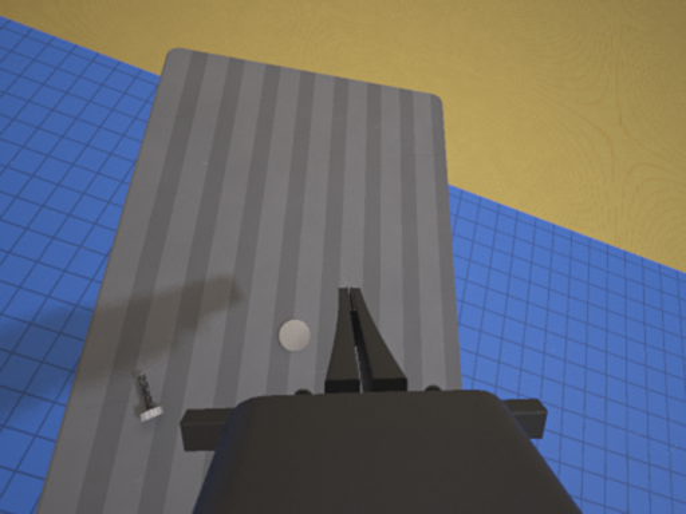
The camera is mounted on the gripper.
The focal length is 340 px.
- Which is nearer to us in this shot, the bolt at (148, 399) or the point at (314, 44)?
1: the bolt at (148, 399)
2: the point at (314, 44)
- 1
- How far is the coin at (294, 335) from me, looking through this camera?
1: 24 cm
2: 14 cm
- 1
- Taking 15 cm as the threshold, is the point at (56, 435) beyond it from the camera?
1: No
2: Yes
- 2
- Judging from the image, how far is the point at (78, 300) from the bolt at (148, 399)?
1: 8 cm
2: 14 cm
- 1
